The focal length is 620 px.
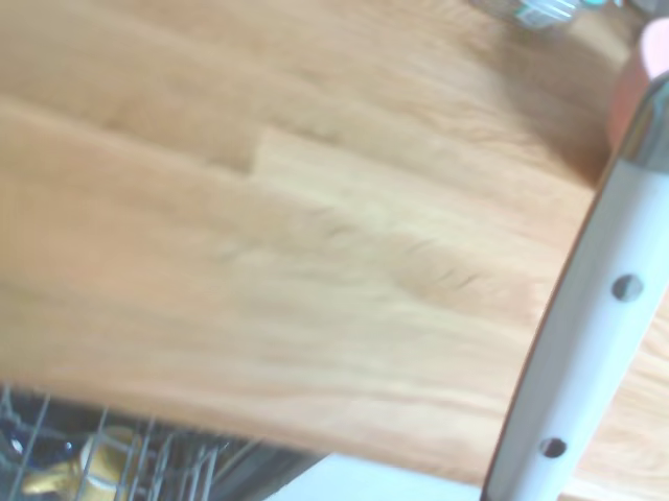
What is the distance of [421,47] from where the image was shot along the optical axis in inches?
20.84

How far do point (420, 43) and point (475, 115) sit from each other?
79 mm

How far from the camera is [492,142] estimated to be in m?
0.505

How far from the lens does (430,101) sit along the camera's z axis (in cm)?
49.8

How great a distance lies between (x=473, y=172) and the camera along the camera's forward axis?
0.477 m

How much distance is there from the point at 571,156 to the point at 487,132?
0.087 metres

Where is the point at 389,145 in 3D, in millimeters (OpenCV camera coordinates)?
(33, -79, 454)

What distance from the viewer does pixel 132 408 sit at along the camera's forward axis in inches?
11.56

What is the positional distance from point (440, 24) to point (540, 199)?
186 millimetres

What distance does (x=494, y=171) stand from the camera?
48.7 centimetres

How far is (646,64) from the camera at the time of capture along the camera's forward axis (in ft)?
1.677

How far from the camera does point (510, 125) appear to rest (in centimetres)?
52.7

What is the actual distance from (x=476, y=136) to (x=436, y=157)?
0.175 ft

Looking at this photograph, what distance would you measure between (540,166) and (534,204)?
46 mm

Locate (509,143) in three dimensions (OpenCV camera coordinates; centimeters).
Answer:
(13.6, -9.1, 51.4)

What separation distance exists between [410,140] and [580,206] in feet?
0.517

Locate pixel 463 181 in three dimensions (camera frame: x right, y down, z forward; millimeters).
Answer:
(90, -55, 468)

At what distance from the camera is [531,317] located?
1.404 feet
